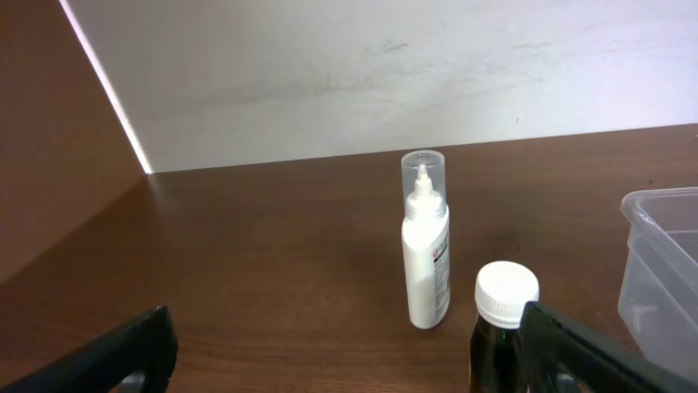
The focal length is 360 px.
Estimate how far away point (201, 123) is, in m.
0.677
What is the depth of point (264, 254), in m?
0.428
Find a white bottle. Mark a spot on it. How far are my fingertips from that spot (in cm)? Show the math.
Where the fingertips would meet: at (345, 322), depth ≈ 9.5 cm
White bottle: at (425, 223), depth ≈ 24.5 cm
Forward = object depth − fingertip depth = 24.5 − 9.5 = 15.0 cm
Right of the fingertips ≈ 5.4 cm
Down from the fingertips ≈ -1.6 cm
Straight-line distance = √(forward² + right² + down²) = √(15.0² + 5.4² + (-1.6)²) = 16.0 cm
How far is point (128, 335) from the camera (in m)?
0.076
